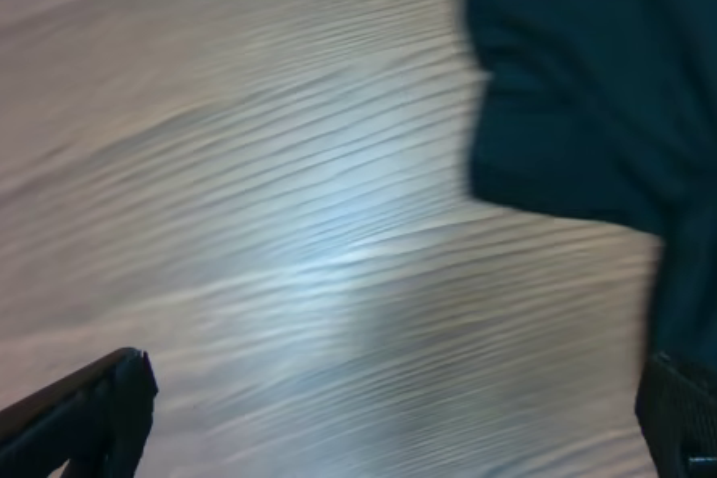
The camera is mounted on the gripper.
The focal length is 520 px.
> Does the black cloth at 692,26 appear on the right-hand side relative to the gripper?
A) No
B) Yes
B) Yes
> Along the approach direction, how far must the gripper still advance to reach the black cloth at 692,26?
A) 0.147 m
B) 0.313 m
B) 0.313 m
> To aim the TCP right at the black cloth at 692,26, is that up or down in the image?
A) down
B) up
B) up
